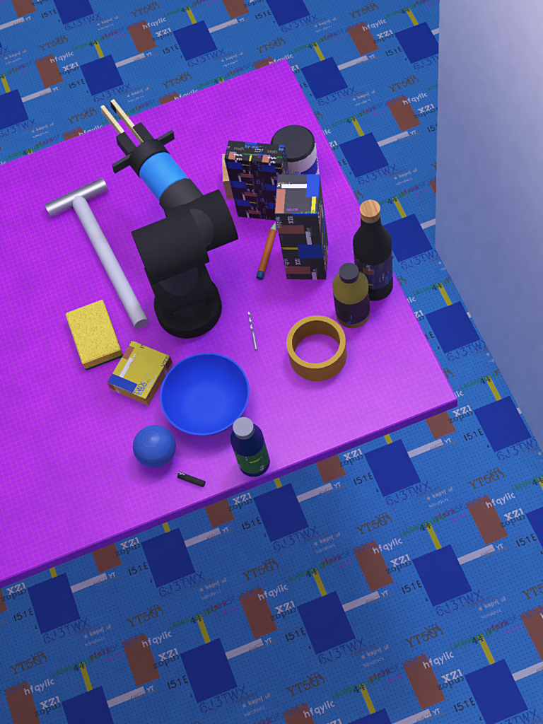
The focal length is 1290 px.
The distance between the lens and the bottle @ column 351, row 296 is 200 centimetres.
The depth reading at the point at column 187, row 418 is 204 centimetres.
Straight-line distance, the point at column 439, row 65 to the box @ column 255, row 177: 65 centimetres.
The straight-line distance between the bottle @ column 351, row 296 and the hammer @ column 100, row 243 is 46 centimetres.
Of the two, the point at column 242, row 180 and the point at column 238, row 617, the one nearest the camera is the point at column 242, row 180.
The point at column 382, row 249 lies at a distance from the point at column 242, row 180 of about 28 centimetres.
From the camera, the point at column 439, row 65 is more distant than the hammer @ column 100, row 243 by 36 centimetres.
